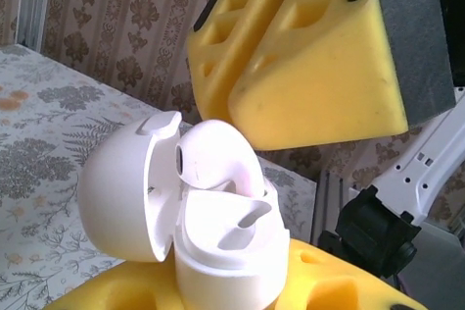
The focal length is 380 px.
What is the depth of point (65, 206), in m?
0.476
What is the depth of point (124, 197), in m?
0.059
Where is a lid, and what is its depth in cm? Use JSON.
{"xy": [130, 182], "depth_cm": 5.9}
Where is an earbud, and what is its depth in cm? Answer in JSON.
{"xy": [214, 155], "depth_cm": 8.2}
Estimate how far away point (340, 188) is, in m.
0.756
